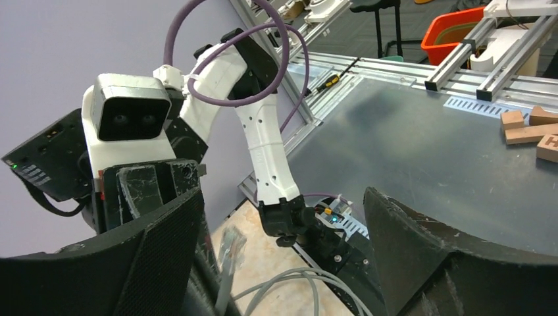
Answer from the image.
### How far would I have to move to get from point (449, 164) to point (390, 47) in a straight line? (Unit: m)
roughly 2.088 m

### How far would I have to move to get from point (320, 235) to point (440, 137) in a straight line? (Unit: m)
roughly 0.331 m

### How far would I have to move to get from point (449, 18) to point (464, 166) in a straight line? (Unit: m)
roughly 1.345 m

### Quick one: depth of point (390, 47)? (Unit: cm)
roughly 234.1 cm

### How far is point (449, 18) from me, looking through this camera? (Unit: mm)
roughly 1504 mm

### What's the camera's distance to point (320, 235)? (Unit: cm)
roughly 57.0 cm

